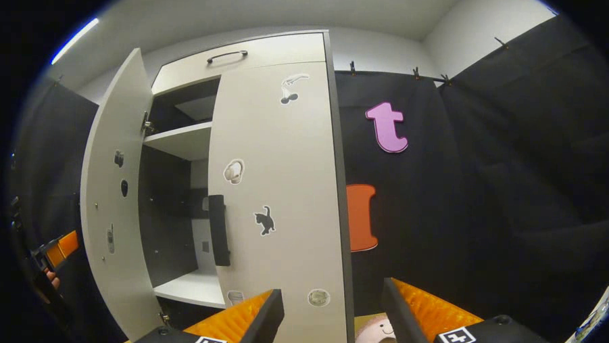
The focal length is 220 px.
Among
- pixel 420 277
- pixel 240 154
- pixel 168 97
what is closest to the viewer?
pixel 240 154

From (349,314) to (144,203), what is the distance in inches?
21.88

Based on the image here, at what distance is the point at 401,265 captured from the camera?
788mm

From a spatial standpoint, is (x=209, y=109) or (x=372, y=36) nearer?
(x=209, y=109)

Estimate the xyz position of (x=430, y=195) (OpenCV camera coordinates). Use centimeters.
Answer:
(54.8, 11.0, 82.3)

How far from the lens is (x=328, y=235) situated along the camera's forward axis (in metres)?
0.35

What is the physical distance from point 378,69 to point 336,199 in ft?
4.77

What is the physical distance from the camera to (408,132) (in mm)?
889

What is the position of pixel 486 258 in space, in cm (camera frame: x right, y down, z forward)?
(80.0, 41.3, 61.9)

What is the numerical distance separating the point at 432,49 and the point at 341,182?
1926 mm

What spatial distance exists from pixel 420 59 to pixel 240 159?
1849mm

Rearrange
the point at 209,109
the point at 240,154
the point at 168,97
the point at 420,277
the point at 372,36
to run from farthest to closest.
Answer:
the point at 372,36 > the point at 420,277 > the point at 209,109 > the point at 168,97 > the point at 240,154

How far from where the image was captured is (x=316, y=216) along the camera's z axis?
35.8cm

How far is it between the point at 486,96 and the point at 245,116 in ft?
3.24

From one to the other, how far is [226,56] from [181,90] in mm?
154

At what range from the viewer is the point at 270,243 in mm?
351

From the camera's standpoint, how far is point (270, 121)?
1.320 ft

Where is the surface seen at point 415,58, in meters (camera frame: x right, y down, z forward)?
(0.890, -1.127, 1.422)

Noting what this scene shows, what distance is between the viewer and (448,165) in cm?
83.9

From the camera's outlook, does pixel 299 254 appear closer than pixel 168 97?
Yes

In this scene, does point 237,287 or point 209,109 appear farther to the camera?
point 209,109

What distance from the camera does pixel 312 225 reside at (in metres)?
0.35

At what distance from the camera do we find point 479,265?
647mm
